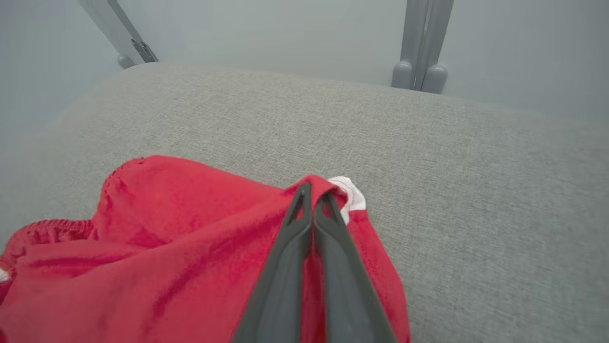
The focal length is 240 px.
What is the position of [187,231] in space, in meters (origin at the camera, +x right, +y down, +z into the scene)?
(-0.070, 0.037, 0.140)

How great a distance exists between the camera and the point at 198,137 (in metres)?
0.25

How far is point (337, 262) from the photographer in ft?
0.21

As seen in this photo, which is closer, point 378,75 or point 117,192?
point 117,192

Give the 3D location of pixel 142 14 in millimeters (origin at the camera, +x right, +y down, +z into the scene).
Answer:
(-562, -542, 792)

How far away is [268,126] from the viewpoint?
0.793 ft

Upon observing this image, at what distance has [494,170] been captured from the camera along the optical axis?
17.2 cm

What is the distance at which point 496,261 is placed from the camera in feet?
0.44

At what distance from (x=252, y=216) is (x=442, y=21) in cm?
49.3

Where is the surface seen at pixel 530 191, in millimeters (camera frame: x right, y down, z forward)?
(157, 15, 157)

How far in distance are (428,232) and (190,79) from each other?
1.195 ft

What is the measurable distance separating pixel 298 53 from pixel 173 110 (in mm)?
417

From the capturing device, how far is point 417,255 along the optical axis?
0.469ft

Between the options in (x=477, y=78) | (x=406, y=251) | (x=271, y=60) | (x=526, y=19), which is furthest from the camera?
(x=271, y=60)

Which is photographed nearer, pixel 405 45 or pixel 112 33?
pixel 405 45

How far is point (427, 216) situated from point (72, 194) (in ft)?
1.09

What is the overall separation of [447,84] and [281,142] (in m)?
0.45

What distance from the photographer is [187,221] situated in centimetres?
14.3

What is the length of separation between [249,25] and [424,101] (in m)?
0.56

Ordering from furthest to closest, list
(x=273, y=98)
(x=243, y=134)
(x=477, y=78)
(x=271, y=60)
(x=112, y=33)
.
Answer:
(x=112, y=33)
(x=271, y=60)
(x=477, y=78)
(x=273, y=98)
(x=243, y=134)

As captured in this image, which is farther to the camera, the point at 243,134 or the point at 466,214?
the point at 243,134

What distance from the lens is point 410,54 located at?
1.569 ft

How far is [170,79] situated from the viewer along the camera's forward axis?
360 mm
